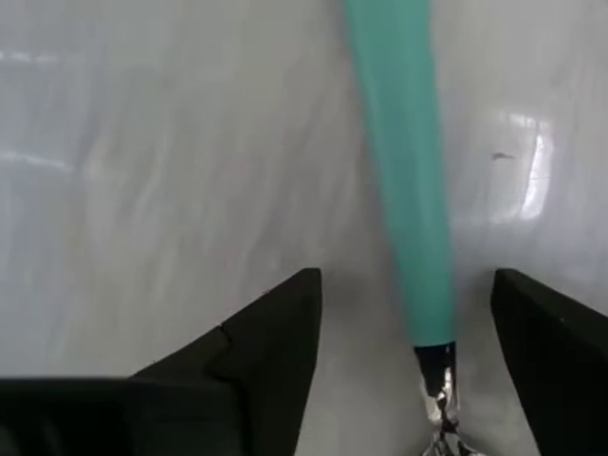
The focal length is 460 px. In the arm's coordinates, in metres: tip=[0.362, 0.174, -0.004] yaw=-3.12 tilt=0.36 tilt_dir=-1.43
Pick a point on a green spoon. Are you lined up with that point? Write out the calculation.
Green spoon: pixel (403, 166)
Where the gripper would land: (408, 290)
Gap right in the picture ≈ -0.002 m
Gap up in the picture ≈ 0.029 m
Picture right, in the arm's axes = (cos(yaw), sin(yaw)) = (cos(-3.12), sin(-3.12)) = (-1.000, -0.022)
Picture up, in the arm's axes = (-sin(yaw), cos(yaw)) = (0.022, -1.000)
Move = gap right × picture right + gap up × picture up = -0.002 × (-1.000, -0.022) + 0.029 × (0.022, -1.000) = (0.003, -0.029) m
Goal = tip + move = (0.362, 0.174) + (0.003, -0.029) = (0.365, 0.145) m
Length of the move = √(0.003² + (-0.029)²) = 0.029 m
Lined up (within 0.02 m)? 0.029 ≥ 0.02, so no
